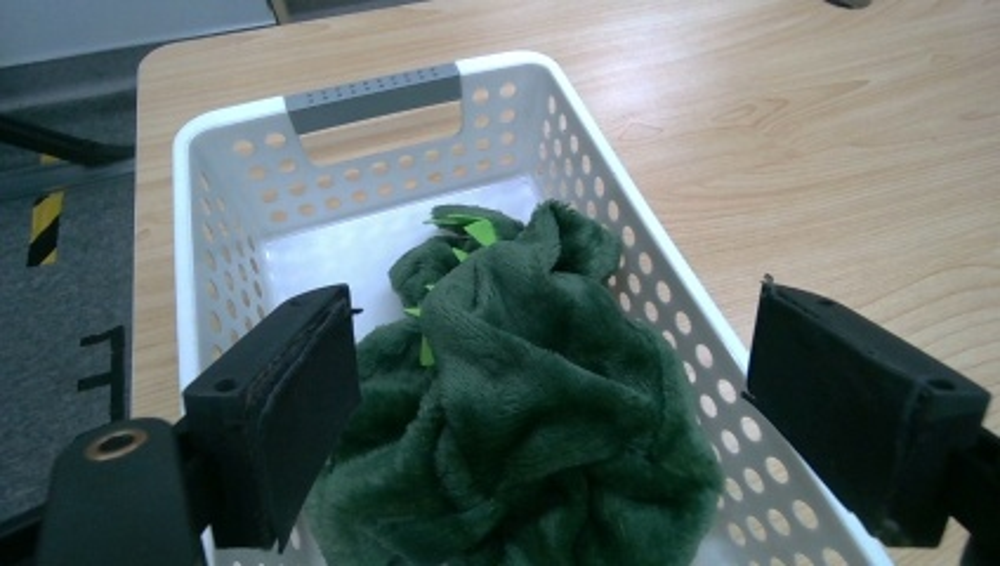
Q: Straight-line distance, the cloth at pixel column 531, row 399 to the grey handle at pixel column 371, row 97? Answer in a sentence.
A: The distance from the cloth to the grey handle is 6.2 in.
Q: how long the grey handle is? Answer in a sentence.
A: At its longest, the grey handle measures roughly 3.1 in.
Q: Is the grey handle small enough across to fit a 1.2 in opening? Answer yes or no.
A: yes
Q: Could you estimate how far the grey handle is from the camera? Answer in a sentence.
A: The z-distance from the camera to the grey handle is 9.1 in.
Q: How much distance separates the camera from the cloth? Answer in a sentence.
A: The z-distance from the camera to the cloth is 5.9 in.
